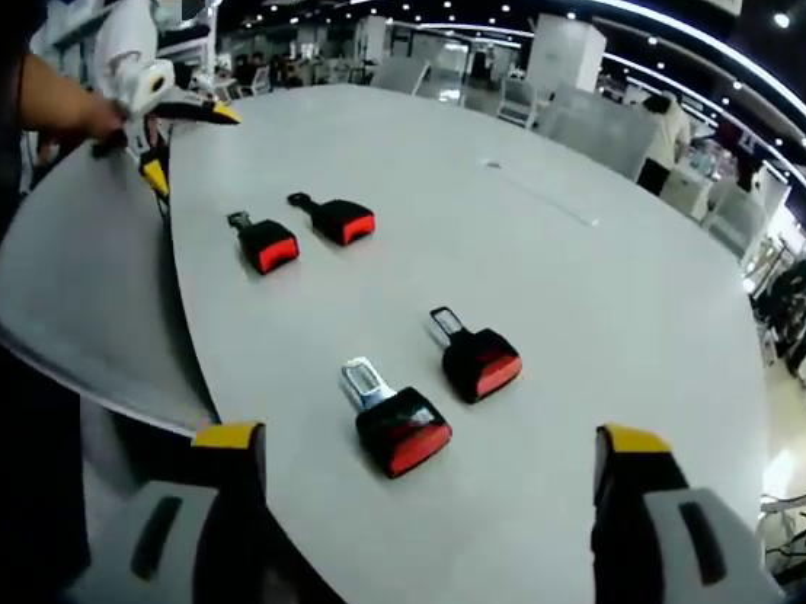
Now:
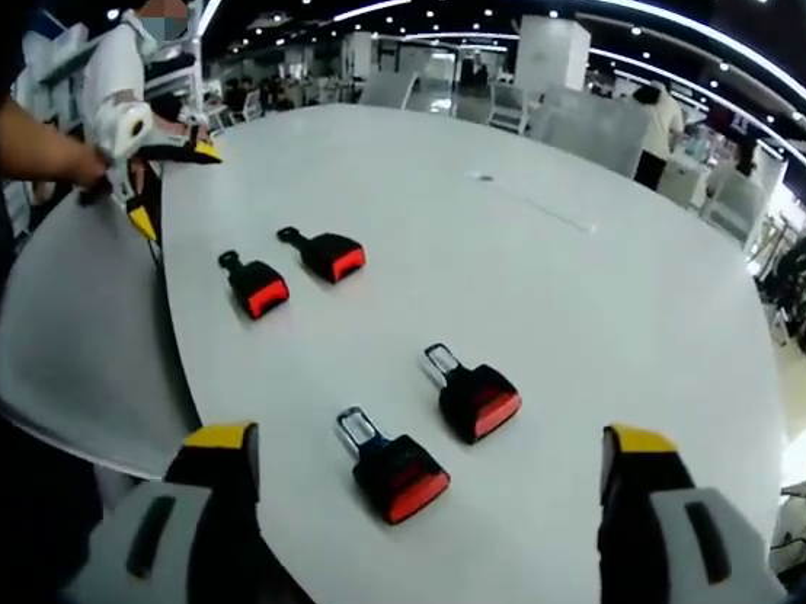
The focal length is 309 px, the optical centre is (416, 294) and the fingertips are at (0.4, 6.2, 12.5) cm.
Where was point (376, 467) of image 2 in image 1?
[378, 419]
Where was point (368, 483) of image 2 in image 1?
[370, 436]
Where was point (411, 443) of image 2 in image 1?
[415, 395]
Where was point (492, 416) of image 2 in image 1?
[494, 377]
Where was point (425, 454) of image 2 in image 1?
[429, 406]
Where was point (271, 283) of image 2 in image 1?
[282, 240]
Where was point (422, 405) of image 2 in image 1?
[426, 364]
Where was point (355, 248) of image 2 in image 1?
[366, 214]
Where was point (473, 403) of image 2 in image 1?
[476, 364]
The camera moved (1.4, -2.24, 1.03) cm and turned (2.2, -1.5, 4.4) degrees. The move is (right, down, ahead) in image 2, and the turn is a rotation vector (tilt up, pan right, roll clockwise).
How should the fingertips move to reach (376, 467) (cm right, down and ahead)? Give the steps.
In image 1: (378, 419)
Lens distortion: too large to triangulate
Depth: about 17.0 cm
Right of the camera: about -2.5 cm
Down from the camera: about 10.9 cm
Offset = (right, down, depth) - fingertips = (-2.5, 10.9, 17.0) - (0.4, 6.2, 12.5) = (-2.9, 4.7, 4.5) cm
Between the fingers? no
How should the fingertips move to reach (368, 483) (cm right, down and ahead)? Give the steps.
In image 1: (370, 436)
Lens distortion: too large to triangulate
Depth: about 16.5 cm
Right of the camera: about -3.0 cm
Down from the camera: about 11.9 cm
Offset = (right, down, depth) - fingertips = (-3.0, 11.9, 16.5) - (0.4, 6.2, 12.5) = (-3.4, 5.7, 4.0) cm
Between the fingers? no
